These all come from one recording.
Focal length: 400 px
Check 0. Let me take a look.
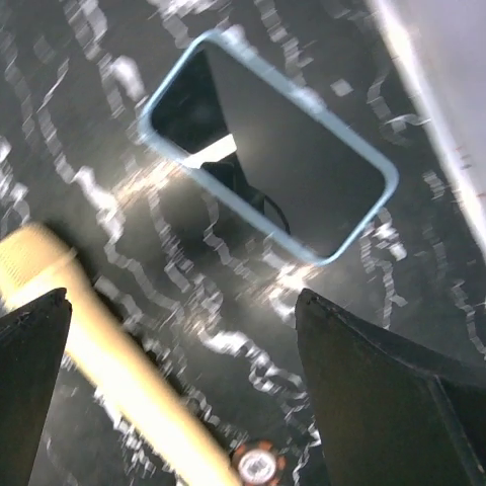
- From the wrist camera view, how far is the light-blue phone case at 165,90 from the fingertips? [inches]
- about 6.0 in
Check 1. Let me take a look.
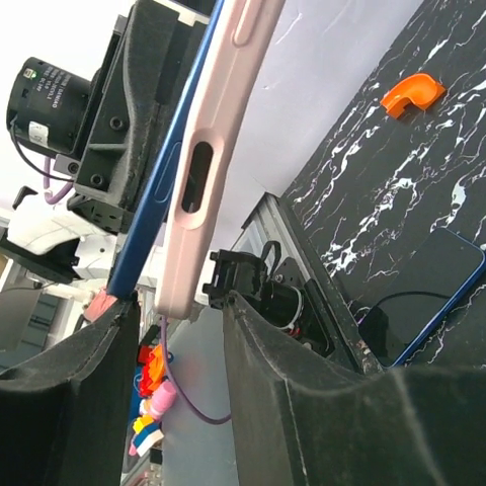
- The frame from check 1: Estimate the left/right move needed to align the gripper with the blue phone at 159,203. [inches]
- left 0.2 in
